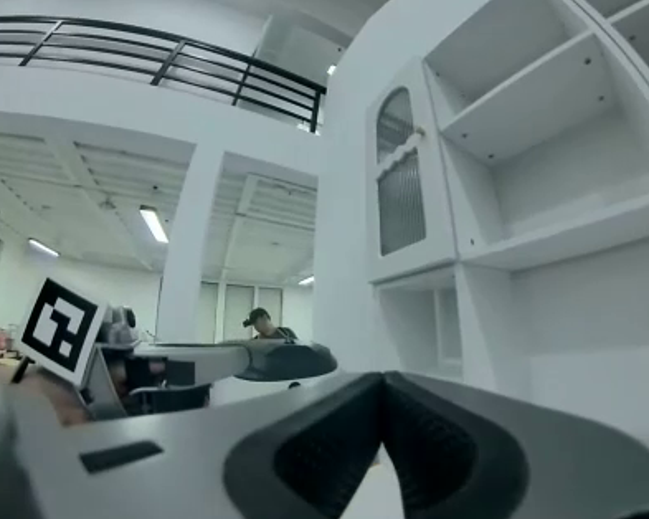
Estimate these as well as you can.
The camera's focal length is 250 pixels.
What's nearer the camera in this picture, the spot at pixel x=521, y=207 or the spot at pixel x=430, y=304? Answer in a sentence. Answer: The spot at pixel x=521, y=207 and the spot at pixel x=430, y=304 differ in depth, and the closer of them is the spot at pixel x=521, y=207.
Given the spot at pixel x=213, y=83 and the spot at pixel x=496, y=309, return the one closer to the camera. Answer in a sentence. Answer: In this photo, of the spot at pixel x=213, y=83 and the spot at pixel x=496, y=309, the one closer to the camera is the spot at pixel x=496, y=309.
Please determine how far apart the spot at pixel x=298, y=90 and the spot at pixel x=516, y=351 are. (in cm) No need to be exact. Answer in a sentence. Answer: The distance of the spot at pixel x=298, y=90 from the spot at pixel x=516, y=351 is about 297 centimetres.
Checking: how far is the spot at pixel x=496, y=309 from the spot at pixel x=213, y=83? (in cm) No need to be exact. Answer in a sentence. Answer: The 3D distance between the spot at pixel x=496, y=309 and the spot at pixel x=213, y=83 comes to 288 centimetres.
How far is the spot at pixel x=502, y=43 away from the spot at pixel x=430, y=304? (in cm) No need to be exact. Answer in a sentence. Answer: The distance separating the spot at pixel x=502, y=43 and the spot at pixel x=430, y=304 is roughly 85 centimetres.
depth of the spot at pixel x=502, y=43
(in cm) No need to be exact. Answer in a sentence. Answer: Seen from the camera, the spot at pixel x=502, y=43 lies at a depth of 46 centimetres.
